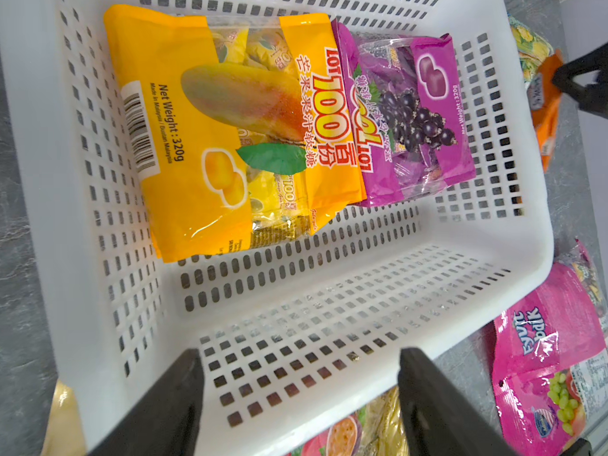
the purple grape candy bag located at (421, 117) position wrt fingertips: right: 10.8 centimetres, up: 2.7 centimetres, forward: 19.9 centimetres
shift to point the jaws at the yellow mango candy bag located at (191, 125): left: 5.9 centimetres, up: 4.4 centimetres
approach-axis distance from the fingertips to the yellow mango candy bag located at (191, 125): 10.4 centimetres
